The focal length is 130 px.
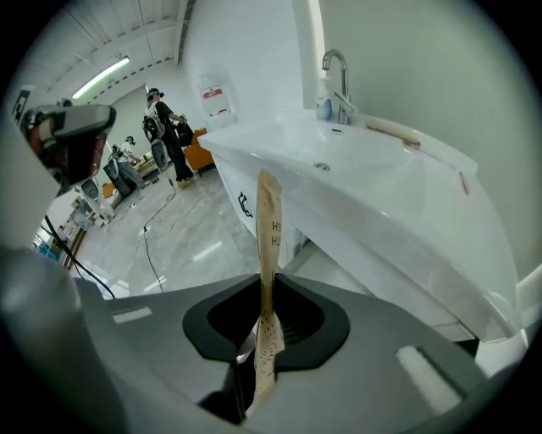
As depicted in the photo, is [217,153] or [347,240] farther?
[217,153]

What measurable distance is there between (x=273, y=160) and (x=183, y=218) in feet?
4.99

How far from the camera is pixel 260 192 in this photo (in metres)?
0.11

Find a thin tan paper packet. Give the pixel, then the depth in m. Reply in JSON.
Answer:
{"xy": [268, 225], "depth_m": 0.109}

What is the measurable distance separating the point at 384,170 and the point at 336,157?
184 millimetres

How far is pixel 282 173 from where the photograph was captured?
0.603 feet

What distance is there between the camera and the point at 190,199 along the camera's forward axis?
5.124 feet

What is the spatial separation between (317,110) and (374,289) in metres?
0.61

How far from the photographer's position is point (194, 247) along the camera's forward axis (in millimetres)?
1012

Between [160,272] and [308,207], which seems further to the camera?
[160,272]

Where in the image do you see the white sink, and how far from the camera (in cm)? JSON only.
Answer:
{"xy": [373, 178], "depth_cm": 34.9}

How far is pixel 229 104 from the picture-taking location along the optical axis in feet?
3.65

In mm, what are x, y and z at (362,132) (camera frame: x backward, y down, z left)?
(-346, -276, -316)

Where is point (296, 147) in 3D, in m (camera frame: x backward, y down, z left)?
(-0.569, -0.308, -0.120)

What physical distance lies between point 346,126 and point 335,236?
45.6 centimetres

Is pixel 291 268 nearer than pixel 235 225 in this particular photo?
Yes

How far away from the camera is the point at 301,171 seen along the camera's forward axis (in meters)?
0.16

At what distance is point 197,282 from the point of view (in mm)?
787

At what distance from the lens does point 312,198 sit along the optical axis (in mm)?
161
